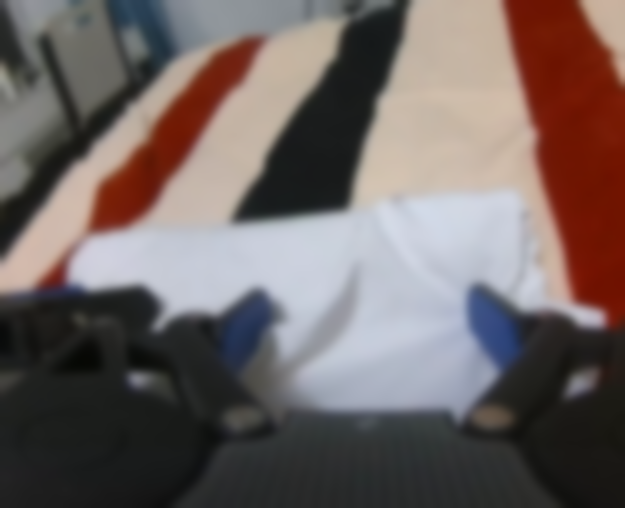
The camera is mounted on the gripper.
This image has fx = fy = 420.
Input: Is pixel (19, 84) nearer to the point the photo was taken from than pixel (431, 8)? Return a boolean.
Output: False
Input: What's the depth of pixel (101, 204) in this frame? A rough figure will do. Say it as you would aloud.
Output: Thirty-six centimetres.
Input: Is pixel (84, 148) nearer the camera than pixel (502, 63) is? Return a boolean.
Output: False
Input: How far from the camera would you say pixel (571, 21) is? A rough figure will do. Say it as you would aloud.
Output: Thirty centimetres.
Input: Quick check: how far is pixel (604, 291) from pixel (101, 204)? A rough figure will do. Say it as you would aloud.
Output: Thirty-nine centimetres.
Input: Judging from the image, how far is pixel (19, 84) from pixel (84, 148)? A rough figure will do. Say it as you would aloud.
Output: One hundred thirty-five centimetres.
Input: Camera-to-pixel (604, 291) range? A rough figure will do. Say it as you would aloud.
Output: Fourteen centimetres.
